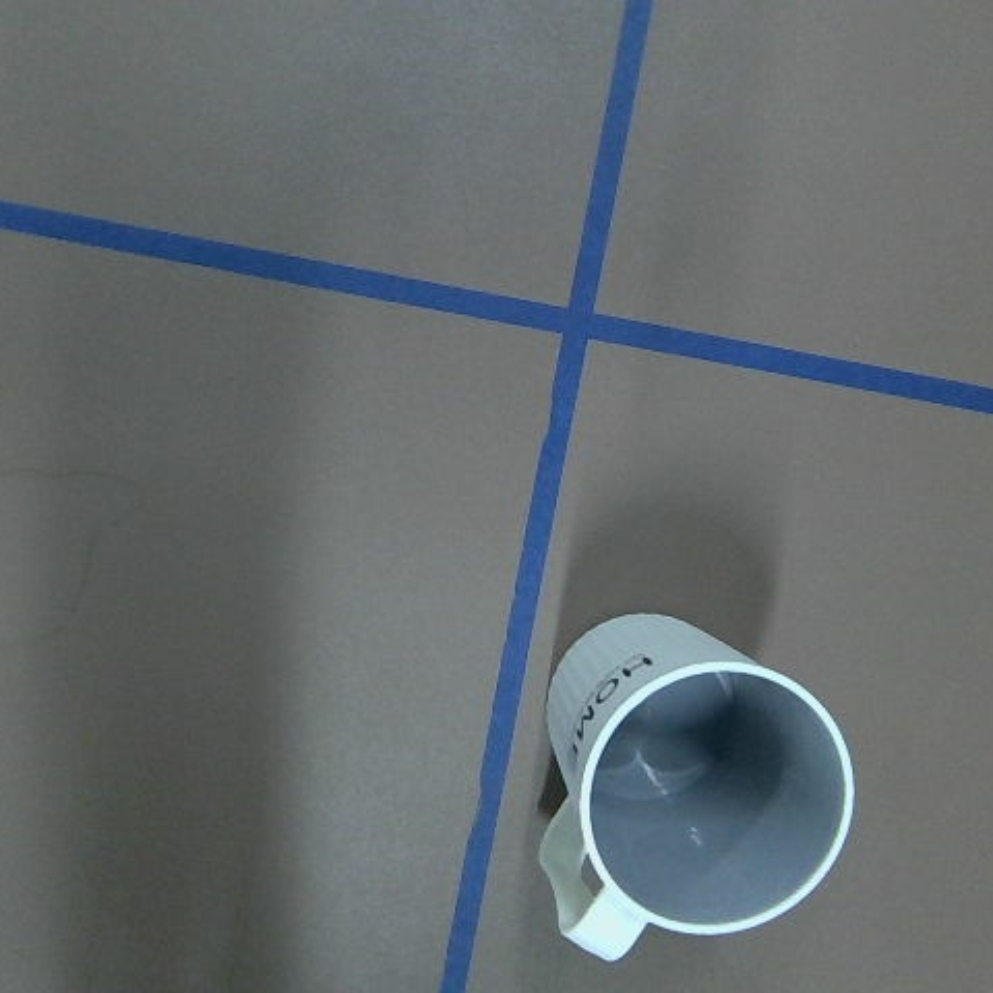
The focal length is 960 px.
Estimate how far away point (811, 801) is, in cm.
31.1
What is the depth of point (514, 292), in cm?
36.2
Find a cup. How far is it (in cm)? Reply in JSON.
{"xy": [698, 807], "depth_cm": 35.7}
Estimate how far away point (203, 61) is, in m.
0.350
